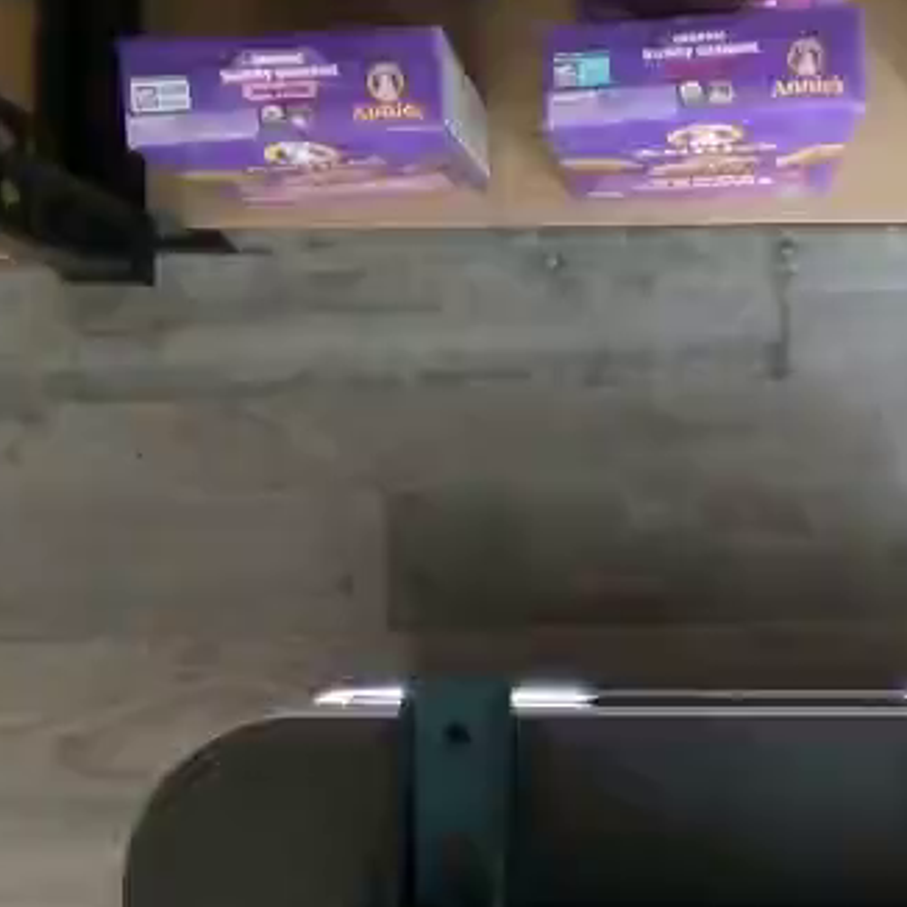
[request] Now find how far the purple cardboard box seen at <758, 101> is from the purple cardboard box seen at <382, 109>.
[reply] About 6.4 inches.
